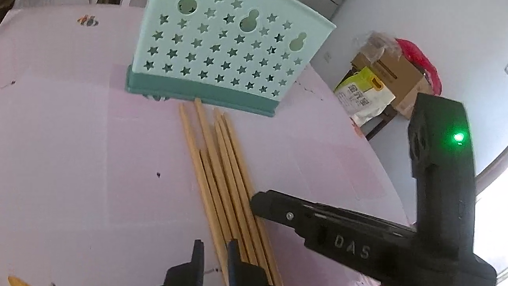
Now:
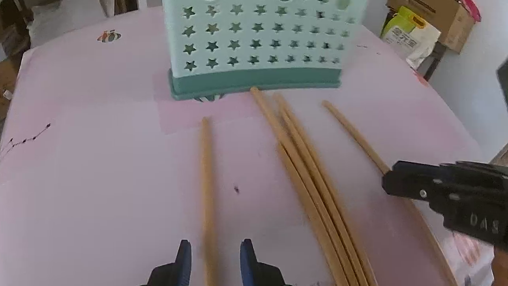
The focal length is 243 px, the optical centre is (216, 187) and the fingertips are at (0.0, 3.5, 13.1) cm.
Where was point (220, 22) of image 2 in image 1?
[186, 35]
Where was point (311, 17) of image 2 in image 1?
[264, 51]
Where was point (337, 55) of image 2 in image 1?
[278, 88]
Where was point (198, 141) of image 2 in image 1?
[136, 133]
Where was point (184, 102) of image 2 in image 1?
[133, 96]
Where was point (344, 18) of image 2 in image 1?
[293, 58]
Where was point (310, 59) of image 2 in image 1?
[252, 86]
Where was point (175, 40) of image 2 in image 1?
[144, 39]
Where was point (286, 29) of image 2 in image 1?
[239, 56]
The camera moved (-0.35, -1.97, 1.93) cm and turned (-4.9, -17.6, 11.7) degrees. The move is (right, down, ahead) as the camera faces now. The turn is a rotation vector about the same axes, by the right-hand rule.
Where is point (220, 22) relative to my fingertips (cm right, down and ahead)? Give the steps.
Match in image 1: (186, 35)
Lens distortion: too large to triangulate
Depth ≈ 15.1 cm
Right of the camera ≈ 0.3 cm
Down from the camera ≈ -12.4 cm
Offset = (right, down, depth) − fingertips = (0.3, -12.4, 15.1) − (0.0, 3.5, 13.1) = (0.3, -15.9, 2.0) cm
Between the fingers? no
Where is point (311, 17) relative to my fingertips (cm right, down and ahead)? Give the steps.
Match in image 1: (264, 51)
Lens distortion: too large to triangulate
Depth ≈ 15.5 cm
Right of the camera ≈ 7.9 cm
Down from the camera ≈ -14.2 cm
Offset = (right, down, depth) − fingertips = (7.9, -14.2, 15.5) − (0.0, 3.5, 13.1) = (7.9, -17.7, 2.4) cm
Between the fingers? no
